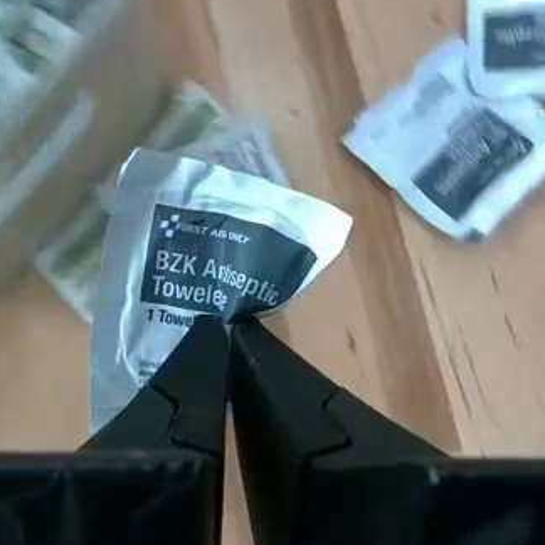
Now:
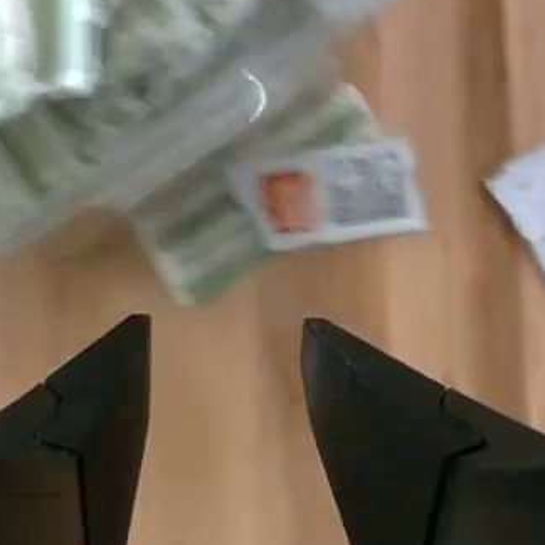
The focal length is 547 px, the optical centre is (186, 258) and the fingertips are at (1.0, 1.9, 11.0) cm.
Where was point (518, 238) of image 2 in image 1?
[385, 185]
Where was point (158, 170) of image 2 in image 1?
[8, 202]
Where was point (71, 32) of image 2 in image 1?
out of view
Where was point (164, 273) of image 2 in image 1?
[68, 297]
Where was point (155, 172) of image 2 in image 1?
[5, 204]
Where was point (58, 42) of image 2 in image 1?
out of view
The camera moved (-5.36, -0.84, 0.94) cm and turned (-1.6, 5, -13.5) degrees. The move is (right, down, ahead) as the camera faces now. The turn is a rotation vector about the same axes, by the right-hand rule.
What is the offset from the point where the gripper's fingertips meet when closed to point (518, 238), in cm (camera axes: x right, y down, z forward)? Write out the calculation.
Same point in image 1: (385, 185)
Lens distortion: small
Corrected for the turn = (385, 185) rotated by (1.6, -5, 13.5) degrees = (346, 214)
Parallax in x = 346 - 518 = -172 px
Pixels from centre = 346 - 186 = 160 px
Depth = (focal length * move right - pixels from centre * move ahead) / parallax = (547 * (-5.36) - 160 * 0.94) / (-172) = (-2931.92 - 150.4) / (-172) = -3082.32 / (-172) = 17.9 cm
Right of the camera = (x - centre x) * depth / focal length = (518 - 186) * 17.9 / 547 = 10.9 cm
Down from the camera = (y - centre y) * depth / focal length = (238 - 258) * 17.9 / 547 = -0.7 cm
Offset = (right, down, depth) - fingertips = (10.9, -0.7, 17.9) - (1.0, 1.9, 11.0) = (9.9, -2.6, 6.9) cm
Is that point where the fingertips would close? no
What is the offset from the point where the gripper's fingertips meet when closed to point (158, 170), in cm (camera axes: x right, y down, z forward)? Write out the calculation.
Same point in image 1: (8, 202)
Lens distortion: small
Corrected for the turn = (8, 202) rotated by (1.6, -5, 13.5) degrees = (-26, 137)
Parallax in x = -26 - 158 = -184 px
Pixels from centre = -26 - 186 = -212 px
Depth = (focal length * move right - pixels from centre * move ahead) / parallax = (547 * (-5.36) - (-212) * 0.94) / (-184) = (-2931.92 - (-199.28)) / (-184) = -2732.64 / (-184) = 14.9 cm
Right of the camera = (x - centre x) * depth / focal length = (158 - 186) * 14.9 / 547 = -0.8 cm
Down from the camera = (y - centre y) * depth / focal length = (170 - 258) * 14.9 / 547 = -2.4 cm
Offset = (right, down, depth) - fingertips = (-0.8, -2.4, 14.9) - (1.0, 1.9, 11.0) = (-1.8, -4.3, 3.9) cm
Is that point where the fingertips would close? no
